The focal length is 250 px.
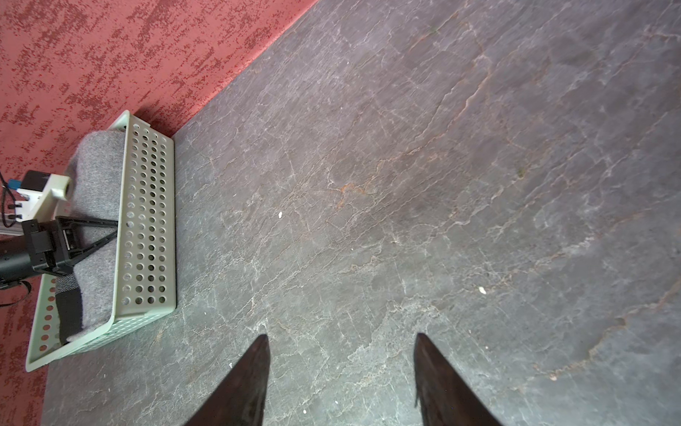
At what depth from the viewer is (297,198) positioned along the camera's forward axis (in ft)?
1.024

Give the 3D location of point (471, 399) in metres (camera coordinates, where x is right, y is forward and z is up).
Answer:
(0.034, 0.065, -0.045)

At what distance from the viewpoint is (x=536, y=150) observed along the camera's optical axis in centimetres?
20.8

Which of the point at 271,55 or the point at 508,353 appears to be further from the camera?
the point at 271,55

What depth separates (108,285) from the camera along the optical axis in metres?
0.328

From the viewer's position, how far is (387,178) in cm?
26.3

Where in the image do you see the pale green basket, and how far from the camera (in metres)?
(147, 224), 0.376 metres

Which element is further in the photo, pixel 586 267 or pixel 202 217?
pixel 202 217

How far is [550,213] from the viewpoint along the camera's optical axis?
0.195m

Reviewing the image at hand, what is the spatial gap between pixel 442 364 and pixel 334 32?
395 mm

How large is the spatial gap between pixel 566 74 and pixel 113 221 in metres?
0.567

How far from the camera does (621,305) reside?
0.167 m

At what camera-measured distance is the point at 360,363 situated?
0.768ft

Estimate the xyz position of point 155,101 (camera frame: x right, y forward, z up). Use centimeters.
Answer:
(-34.8, 45.6, 19.6)

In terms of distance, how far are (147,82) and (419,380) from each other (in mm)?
565

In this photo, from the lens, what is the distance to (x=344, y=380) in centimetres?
23.8

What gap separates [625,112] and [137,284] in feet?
1.771

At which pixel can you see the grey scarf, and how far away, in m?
(97, 166), 0.385 m

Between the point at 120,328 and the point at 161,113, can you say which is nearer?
the point at 120,328
